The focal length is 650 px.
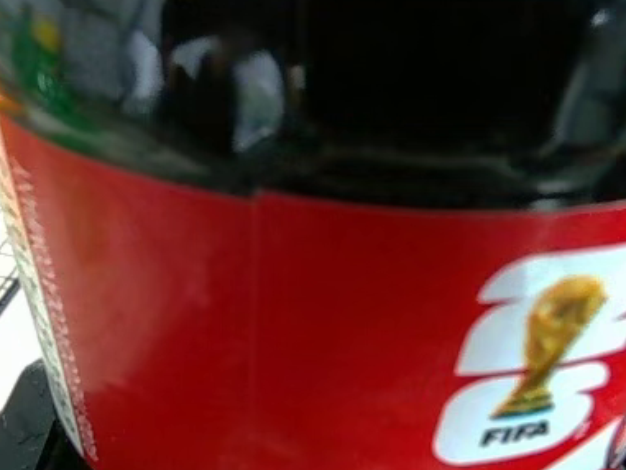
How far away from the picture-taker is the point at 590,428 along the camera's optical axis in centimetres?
5.5

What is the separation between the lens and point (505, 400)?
4.9cm

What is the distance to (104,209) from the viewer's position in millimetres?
43

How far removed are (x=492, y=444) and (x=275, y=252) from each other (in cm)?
2.5

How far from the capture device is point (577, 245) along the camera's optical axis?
4.2 centimetres

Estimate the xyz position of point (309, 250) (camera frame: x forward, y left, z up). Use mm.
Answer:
(41, 0, -1)

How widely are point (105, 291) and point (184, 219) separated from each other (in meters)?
0.011

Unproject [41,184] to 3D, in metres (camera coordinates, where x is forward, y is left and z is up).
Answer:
(0.046, 0.020, 0.004)

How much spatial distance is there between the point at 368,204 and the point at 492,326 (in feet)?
0.043

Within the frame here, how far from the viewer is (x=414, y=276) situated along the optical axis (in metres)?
0.042

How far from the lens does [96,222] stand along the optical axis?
4.5 centimetres

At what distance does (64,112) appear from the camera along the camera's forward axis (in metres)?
0.042

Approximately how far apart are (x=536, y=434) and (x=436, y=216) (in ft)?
0.080

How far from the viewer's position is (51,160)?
0.044 meters

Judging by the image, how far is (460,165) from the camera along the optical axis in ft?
0.126

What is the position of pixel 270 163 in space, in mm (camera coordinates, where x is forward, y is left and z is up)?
(39, 3, 4)
